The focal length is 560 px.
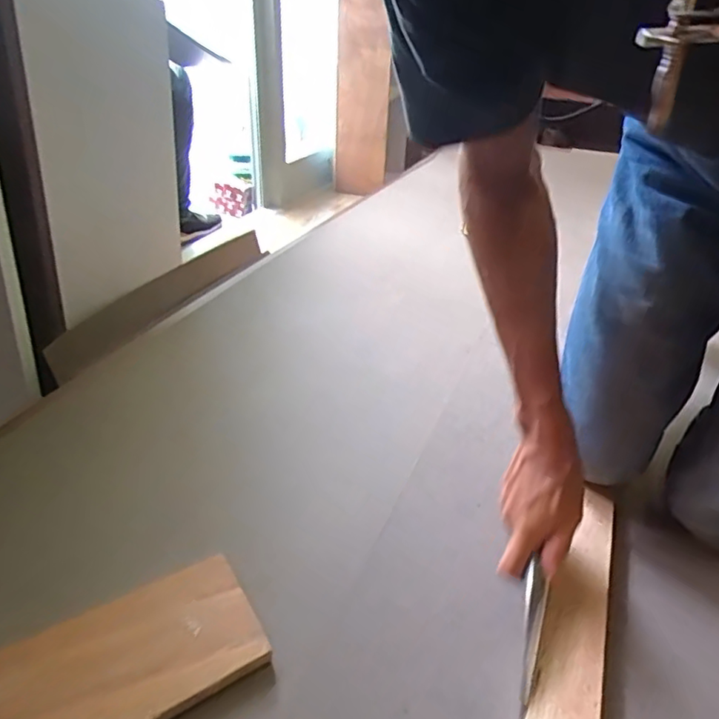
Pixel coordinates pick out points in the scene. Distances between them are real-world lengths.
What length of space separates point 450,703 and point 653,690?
0.169 metres

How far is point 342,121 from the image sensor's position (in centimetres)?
192.4

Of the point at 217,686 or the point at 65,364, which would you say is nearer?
the point at 217,686

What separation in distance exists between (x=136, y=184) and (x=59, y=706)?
2.808 ft

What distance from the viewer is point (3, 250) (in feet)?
2.418

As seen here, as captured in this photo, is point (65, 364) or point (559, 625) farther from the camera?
point (65, 364)

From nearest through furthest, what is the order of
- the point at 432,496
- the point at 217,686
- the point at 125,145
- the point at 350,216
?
the point at 217,686 → the point at 432,496 → the point at 125,145 → the point at 350,216

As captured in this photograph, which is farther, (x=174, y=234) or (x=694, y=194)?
(x=174, y=234)

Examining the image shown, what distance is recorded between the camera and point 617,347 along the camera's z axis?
526 millimetres

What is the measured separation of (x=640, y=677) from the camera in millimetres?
470

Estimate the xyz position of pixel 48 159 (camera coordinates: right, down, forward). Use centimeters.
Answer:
(-42.9, -27.7, 76.7)

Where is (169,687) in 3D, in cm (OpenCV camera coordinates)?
(-14.2, 24.5, 43.2)

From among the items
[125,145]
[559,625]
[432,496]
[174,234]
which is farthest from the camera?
[174,234]

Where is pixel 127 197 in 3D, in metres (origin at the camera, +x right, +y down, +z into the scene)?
(-0.419, -0.294, 1.003)

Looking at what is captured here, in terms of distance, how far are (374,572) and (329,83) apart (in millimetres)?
2019

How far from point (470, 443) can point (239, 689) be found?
1.185 ft

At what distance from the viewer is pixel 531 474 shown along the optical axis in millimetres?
506

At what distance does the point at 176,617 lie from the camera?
1.578ft

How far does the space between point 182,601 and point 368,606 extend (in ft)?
0.529

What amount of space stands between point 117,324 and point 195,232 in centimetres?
75.9

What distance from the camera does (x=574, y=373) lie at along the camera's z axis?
567 mm

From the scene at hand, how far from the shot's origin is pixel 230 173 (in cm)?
192.6

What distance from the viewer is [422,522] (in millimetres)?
585
